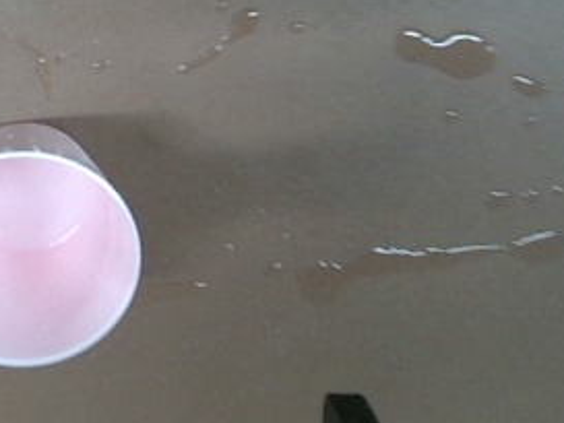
Tell me how far into the scene the surface at [391, 296] sits, measured from the camera.
=> approximately 40.3 cm
Tell me how far into the scene the surface at [158, 277] sits, measured from the camera.
=> approximately 36.6 cm
Give me the range from the camera to the surface at [298, 62].
=> approximately 34.9 cm
The surface at [112, 376]: less than 50 cm from camera?
=> yep
Guess how far the surface at [451, 341] is from the lens.
=> approximately 42.1 cm
